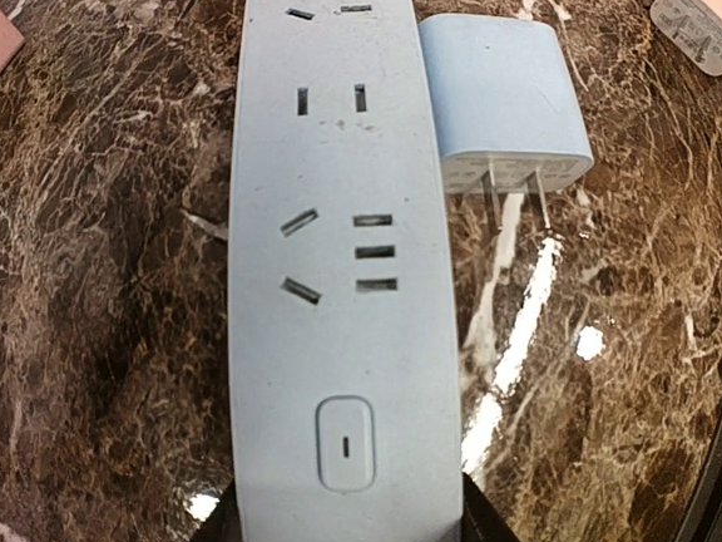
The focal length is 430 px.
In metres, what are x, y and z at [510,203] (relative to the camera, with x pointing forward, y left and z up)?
(0.115, -0.042, 0.019)

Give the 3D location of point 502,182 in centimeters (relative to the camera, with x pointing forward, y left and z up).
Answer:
(10.8, -3.7, 2.3)

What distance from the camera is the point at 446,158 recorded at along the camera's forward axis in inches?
3.67

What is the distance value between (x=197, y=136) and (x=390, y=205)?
6.8 cm

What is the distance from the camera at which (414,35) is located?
93 mm

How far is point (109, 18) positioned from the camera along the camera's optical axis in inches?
4.98

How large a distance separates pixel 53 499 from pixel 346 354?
10.5cm

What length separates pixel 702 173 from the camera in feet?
0.396

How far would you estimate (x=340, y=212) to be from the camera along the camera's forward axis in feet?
0.275

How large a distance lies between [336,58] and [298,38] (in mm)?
12

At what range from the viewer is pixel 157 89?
120 mm

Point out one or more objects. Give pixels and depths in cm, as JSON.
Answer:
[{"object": "pale blue power strip", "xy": [342, 255], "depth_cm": 8.2}, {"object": "blue adapter", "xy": [502, 98], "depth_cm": 9.2}]

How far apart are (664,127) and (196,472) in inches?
7.36

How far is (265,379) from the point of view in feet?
0.254

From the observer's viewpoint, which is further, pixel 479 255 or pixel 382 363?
pixel 479 255

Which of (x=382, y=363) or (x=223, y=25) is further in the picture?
(x=223, y=25)

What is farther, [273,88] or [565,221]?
[565,221]

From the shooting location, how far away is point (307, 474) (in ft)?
0.242
